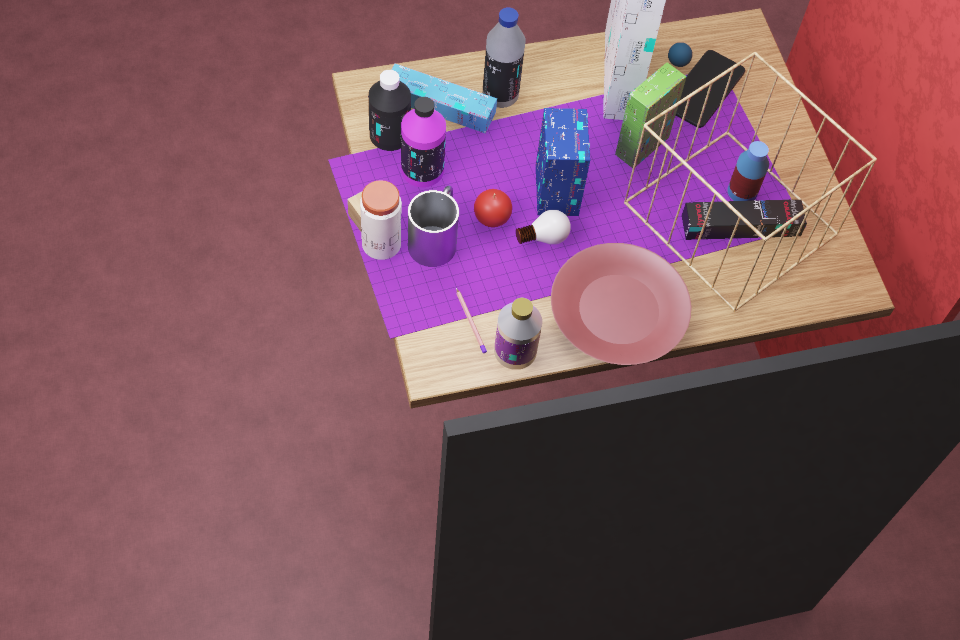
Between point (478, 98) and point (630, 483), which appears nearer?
point (630, 483)

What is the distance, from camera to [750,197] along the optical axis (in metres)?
2.15

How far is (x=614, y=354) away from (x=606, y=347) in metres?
0.02

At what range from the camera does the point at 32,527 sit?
8.855 feet

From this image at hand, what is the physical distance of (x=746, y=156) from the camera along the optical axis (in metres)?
2.10

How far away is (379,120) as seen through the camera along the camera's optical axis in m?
2.12

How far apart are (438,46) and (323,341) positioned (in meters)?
0.88

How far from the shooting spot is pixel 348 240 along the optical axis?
121.04 inches

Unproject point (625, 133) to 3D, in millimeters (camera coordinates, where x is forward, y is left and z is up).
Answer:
(2144, -232, 297)

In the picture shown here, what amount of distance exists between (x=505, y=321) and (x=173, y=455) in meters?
1.13

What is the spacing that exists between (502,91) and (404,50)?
3.981ft

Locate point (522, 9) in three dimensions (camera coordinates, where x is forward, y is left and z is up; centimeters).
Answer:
(344.8, -10.9, 79.7)

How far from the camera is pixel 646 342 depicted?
202.6cm

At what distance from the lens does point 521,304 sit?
190.5 centimetres

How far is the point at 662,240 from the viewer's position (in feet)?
6.96

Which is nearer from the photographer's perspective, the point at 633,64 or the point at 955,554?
the point at 633,64

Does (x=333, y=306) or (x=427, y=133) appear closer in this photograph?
(x=427, y=133)

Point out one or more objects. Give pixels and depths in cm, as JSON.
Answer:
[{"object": "bottle", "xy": [388, 110], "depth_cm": 209.6}]
